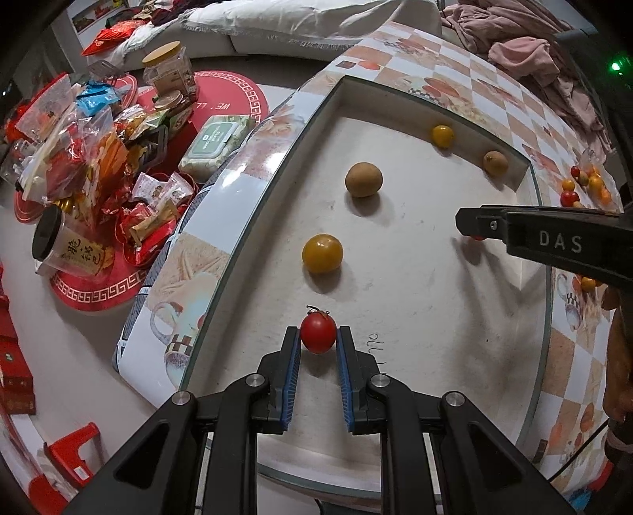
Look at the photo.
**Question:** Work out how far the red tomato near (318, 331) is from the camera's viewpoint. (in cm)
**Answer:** 11.2

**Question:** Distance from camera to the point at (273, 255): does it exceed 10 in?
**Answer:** no

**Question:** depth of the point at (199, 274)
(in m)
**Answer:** 0.151

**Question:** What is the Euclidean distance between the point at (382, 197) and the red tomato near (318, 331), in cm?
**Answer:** 10.9

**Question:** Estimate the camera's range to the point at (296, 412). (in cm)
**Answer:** 12.3

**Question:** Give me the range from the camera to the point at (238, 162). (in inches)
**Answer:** 7.1

